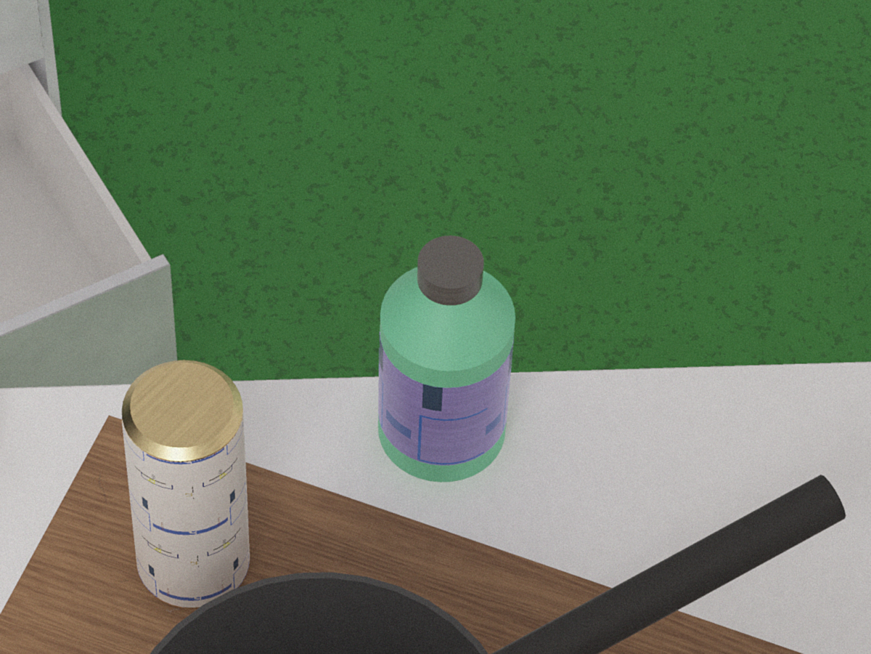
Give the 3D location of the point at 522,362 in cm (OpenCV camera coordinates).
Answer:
(7.2, 2.9, 244.0)

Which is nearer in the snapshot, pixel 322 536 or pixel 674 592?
pixel 674 592

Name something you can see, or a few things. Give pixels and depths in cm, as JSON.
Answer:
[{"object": "bottle", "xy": [445, 364], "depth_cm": 135.0}]

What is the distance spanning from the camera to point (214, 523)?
52.08 inches

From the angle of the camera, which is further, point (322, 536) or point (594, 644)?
point (322, 536)

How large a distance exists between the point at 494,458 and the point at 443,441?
0.151 feet

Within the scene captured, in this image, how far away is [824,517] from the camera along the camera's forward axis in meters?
1.281

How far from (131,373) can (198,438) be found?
110.2 centimetres

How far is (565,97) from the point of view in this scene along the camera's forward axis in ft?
8.555

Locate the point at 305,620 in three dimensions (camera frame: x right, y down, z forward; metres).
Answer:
(-0.057, 0.130, 1.311)

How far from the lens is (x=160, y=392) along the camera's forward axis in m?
1.291

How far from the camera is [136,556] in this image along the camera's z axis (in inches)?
54.13

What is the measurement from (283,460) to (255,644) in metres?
0.139

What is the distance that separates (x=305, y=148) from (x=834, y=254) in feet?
1.523

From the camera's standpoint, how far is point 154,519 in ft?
4.330

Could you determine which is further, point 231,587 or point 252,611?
point 231,587

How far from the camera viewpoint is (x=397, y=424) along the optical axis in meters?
1.403

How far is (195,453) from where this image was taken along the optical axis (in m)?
1.275
